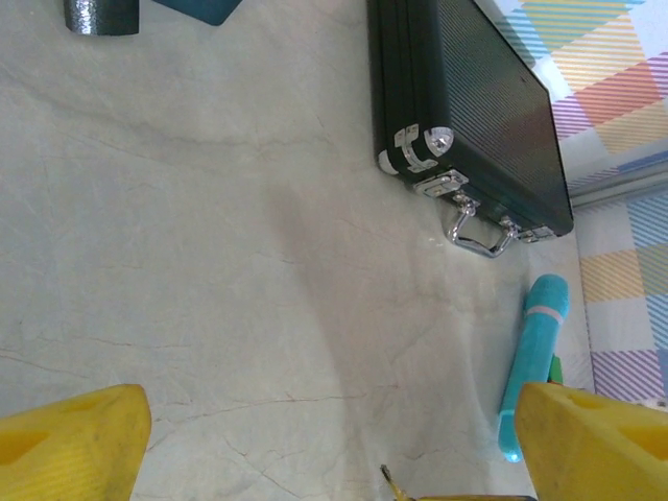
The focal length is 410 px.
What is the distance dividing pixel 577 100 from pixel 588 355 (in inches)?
15.17

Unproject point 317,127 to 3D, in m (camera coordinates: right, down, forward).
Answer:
(-0.007, -0.090, 0.297)

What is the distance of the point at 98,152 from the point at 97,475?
155 mm

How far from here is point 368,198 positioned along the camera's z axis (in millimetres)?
322

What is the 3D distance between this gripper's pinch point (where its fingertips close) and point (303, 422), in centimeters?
15.4

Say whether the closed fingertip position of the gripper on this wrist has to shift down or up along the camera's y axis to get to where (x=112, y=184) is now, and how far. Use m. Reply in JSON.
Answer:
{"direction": "up", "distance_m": 0.066}

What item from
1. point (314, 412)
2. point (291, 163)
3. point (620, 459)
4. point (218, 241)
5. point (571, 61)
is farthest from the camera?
point (571, 61)

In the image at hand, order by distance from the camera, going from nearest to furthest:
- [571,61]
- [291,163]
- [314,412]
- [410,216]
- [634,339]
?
[314,412] → [291,163] → [410,216] → [571,61] → [634,339]

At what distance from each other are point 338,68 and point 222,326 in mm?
231

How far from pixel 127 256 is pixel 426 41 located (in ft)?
0.888

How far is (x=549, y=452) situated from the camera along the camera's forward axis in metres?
0.081

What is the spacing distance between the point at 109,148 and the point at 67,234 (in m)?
0.046

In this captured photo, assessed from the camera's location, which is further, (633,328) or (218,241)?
(633,328)

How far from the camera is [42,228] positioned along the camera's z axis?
0.165 meters

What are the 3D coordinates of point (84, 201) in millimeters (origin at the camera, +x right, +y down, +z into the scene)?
(-107, -22, 178)

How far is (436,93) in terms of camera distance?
303 mm

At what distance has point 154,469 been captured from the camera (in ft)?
0.571

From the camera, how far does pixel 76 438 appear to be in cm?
6.8

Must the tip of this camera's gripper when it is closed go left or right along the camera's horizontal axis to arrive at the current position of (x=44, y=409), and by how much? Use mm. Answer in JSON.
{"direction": "left", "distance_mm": 54}

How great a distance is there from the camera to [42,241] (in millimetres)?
164

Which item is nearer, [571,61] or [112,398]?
[112,398]

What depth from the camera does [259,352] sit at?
0.730 feet

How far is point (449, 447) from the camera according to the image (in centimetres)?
32.5

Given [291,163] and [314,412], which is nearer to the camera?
[314,412]

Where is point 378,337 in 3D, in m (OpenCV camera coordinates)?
(0.036, 0.061, 0.293)

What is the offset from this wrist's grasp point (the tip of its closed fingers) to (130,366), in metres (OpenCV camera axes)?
(-0.086, 0.015, 0.084)

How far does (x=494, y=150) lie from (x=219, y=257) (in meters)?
0.256
